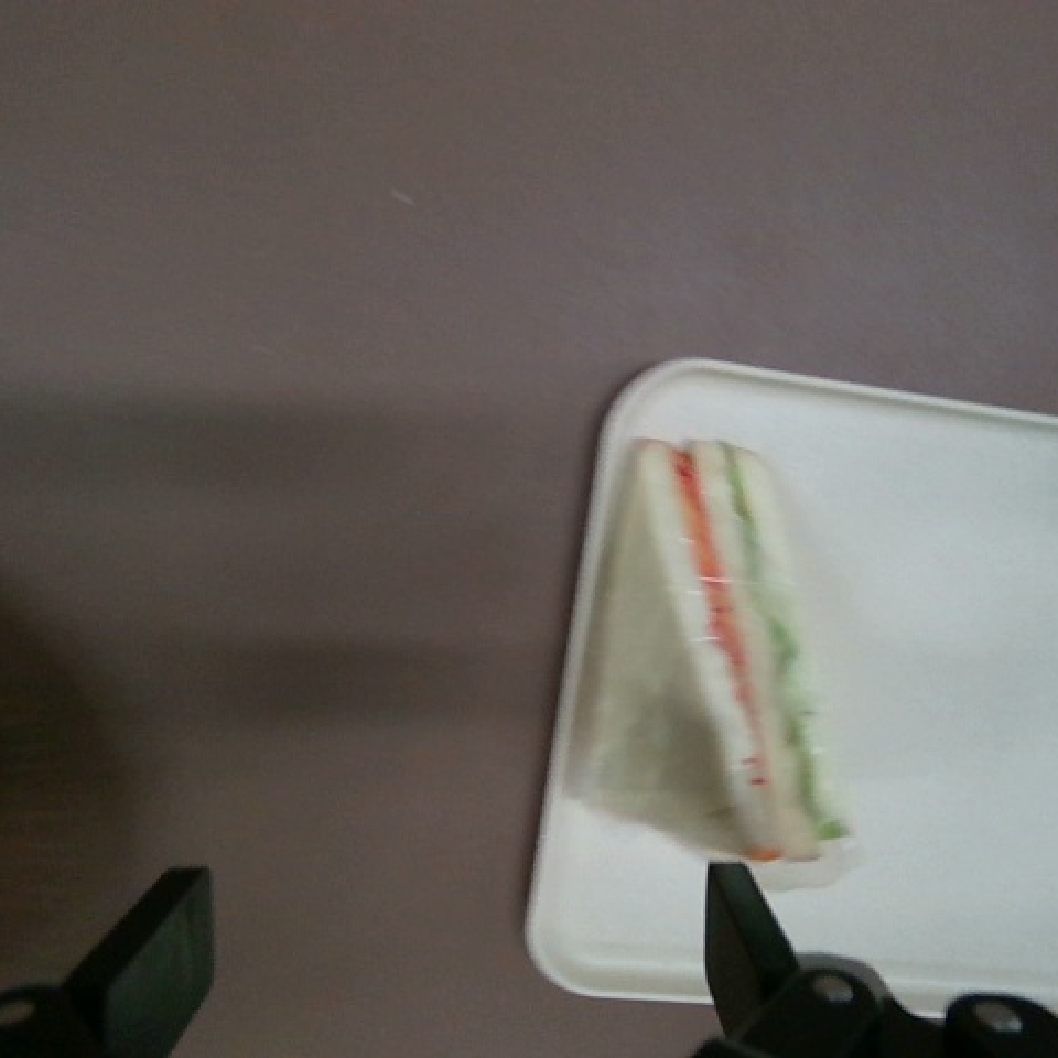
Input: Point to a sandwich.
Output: (719, 664)
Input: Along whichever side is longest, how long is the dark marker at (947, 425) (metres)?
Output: I don't see any dark marker in this image.
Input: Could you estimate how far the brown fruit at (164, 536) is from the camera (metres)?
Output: I don't see a brown fruit.
